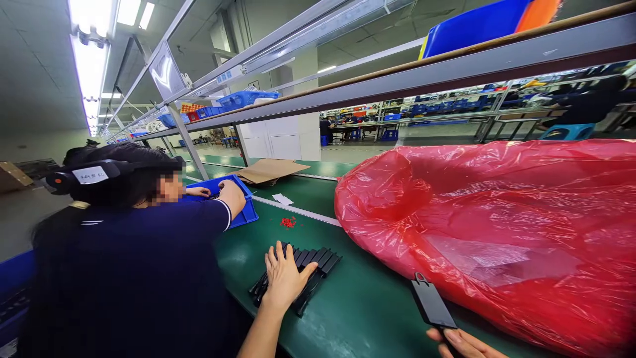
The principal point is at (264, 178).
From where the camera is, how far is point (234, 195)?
515 mm

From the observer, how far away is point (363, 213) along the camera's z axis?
46.1 centimetres

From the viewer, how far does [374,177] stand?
530 millimetres

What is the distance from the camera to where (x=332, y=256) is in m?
0.428

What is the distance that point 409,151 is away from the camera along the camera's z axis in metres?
0.605

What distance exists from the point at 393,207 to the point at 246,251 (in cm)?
46.1

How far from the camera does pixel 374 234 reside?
1.315 feet

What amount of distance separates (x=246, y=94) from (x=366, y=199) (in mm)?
757

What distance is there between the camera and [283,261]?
15.65 inches

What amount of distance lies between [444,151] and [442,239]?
1.350 ft

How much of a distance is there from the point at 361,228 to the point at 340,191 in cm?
19.3

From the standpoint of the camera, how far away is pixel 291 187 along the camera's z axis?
103.8 centimetres

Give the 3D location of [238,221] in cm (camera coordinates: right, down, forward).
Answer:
(-10.7, 23.4, 63.2)

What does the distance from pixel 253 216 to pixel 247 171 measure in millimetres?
606

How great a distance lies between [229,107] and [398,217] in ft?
2.921

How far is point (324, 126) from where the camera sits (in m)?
4.889

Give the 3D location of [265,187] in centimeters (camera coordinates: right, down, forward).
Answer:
(0.3, 7.8, 104.4)

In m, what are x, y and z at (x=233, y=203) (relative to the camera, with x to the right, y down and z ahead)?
(-0.099, 0.103, 0.476)
